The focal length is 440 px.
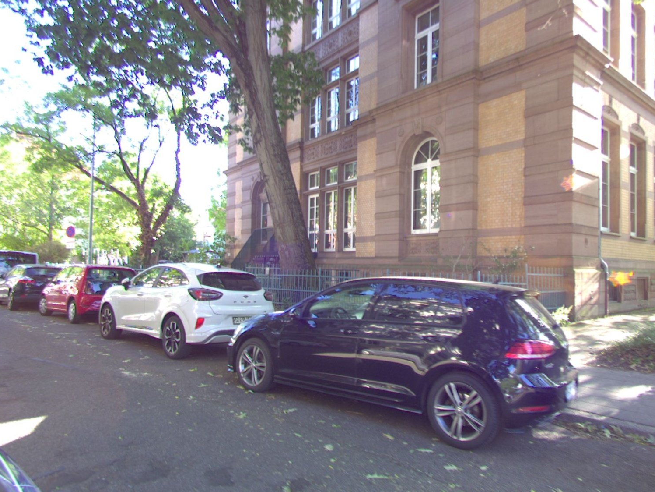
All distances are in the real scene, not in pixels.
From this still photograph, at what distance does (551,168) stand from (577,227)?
60.8 inches

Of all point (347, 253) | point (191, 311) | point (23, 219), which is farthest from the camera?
point (23, 219)

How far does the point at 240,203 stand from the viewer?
964 inches

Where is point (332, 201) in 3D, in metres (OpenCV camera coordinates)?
(0.24, -1.80, 18.21)

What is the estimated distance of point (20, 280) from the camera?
46.3 ft

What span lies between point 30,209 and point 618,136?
1286 inches

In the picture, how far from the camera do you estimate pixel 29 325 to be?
994 cm

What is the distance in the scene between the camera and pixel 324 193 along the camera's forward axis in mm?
18610

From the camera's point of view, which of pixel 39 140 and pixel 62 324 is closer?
pixel 62 324

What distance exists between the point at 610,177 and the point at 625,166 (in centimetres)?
59

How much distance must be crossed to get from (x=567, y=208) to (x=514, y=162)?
1.86 metres

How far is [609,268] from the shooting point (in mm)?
10773

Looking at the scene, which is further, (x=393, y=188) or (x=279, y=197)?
(x=393, y=188)

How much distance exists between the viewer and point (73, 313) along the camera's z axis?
35.9 feet

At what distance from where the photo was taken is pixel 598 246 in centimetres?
1066

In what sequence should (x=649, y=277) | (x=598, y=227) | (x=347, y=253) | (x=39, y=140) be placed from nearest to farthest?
1. (x=598, y=227)
2. (x=649, y=277)
3. (x=347, y=253)
4. (x=39, y=140)

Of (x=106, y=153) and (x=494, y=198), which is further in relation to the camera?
(x=106, y=153)

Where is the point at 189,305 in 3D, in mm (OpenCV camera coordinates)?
(-2126, 895, 6898)

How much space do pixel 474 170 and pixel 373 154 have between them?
4605mm

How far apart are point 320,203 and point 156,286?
37.6 ft

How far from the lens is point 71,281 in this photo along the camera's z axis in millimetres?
11381

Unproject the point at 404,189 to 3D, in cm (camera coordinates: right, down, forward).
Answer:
(257, -181, 1433)

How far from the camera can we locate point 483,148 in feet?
39.4
